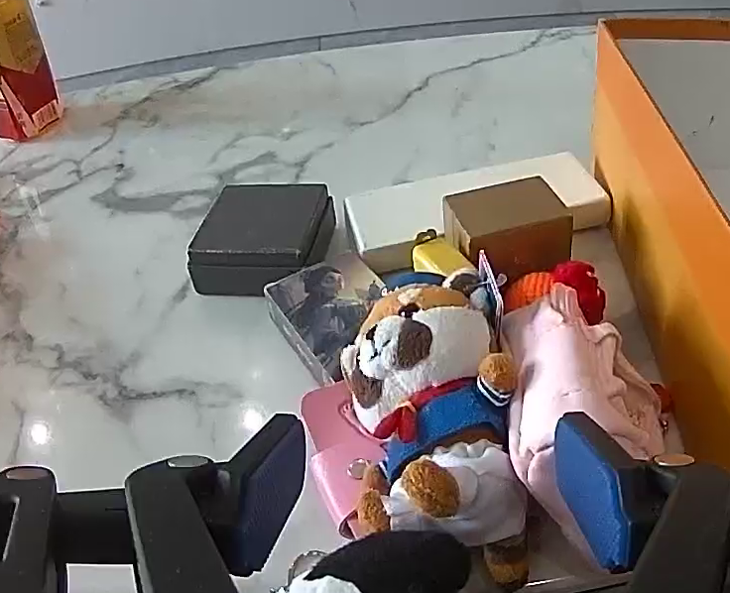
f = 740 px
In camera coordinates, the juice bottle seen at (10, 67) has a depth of 60.4 cm.
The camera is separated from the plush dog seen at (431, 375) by 27.5 cm.
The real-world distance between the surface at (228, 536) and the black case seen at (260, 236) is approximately 33.0 cm.
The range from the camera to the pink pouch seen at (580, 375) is 24.6 cm.
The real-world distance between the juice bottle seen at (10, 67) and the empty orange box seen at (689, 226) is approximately 59.0 cm.
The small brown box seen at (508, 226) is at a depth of 36.5 cm.
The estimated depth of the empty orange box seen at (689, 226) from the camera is 29.0 cm.
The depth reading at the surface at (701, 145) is 46.2 cm.
